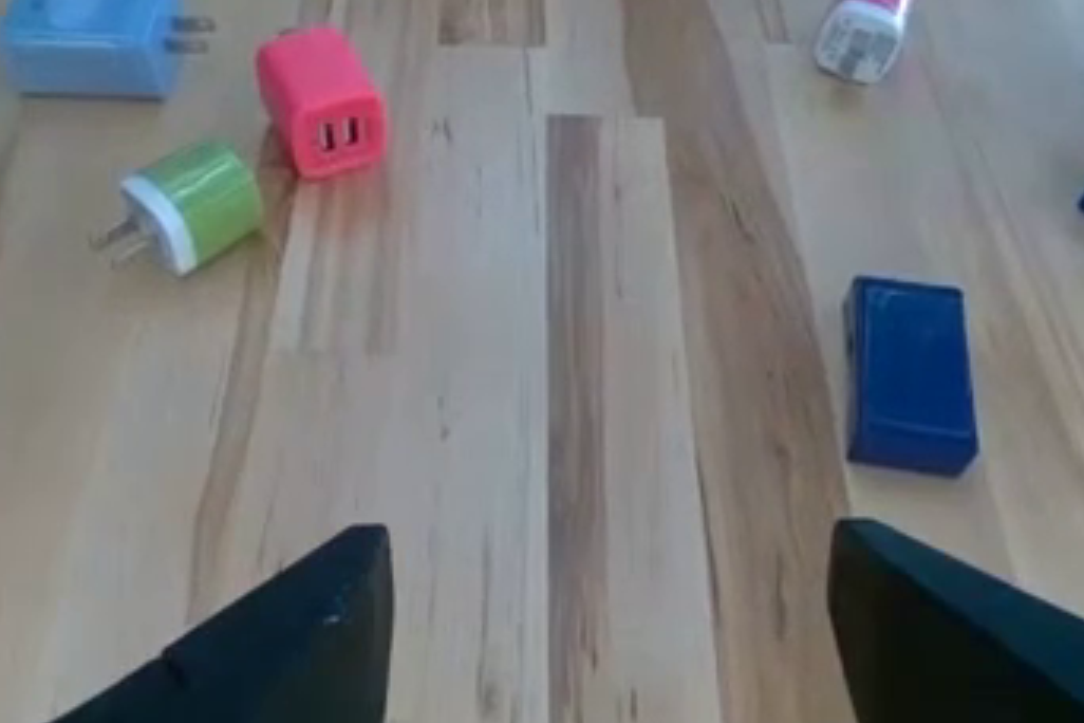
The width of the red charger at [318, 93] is 3.6 cm.
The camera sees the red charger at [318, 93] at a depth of 34.3 cm.
